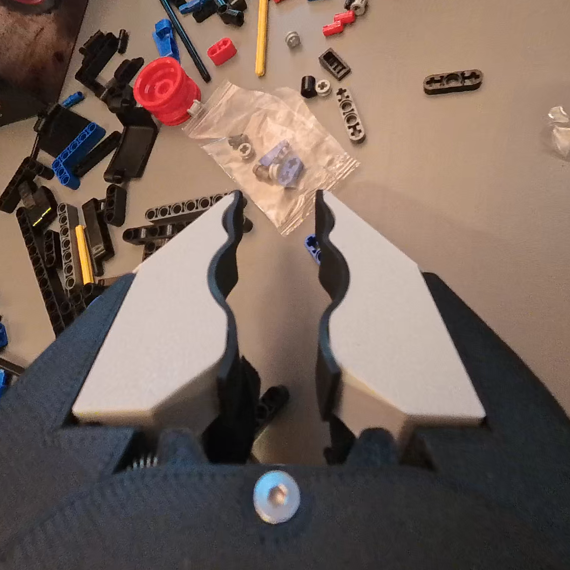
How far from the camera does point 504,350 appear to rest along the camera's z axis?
0.252 feet

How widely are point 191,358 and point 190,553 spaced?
0.104 feet

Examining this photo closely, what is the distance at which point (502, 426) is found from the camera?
0.214 feet

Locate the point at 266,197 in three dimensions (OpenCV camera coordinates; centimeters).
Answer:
(-0.9, -4.4, 17.5)

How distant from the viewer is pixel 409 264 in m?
0.10

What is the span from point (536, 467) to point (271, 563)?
4.1 cm

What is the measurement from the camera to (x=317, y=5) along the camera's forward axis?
18.4cm

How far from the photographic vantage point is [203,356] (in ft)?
0.24

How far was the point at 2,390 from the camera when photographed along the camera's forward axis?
0.20 meters

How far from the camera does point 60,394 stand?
0.225ft

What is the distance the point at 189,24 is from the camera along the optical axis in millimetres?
214

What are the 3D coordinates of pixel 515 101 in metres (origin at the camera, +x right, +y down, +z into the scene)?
(0.093, -0.076, 0.145)

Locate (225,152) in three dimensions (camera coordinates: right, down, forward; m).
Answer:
(-0.031, -0.070, 0.185)

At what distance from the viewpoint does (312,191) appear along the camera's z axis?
0.550 feet
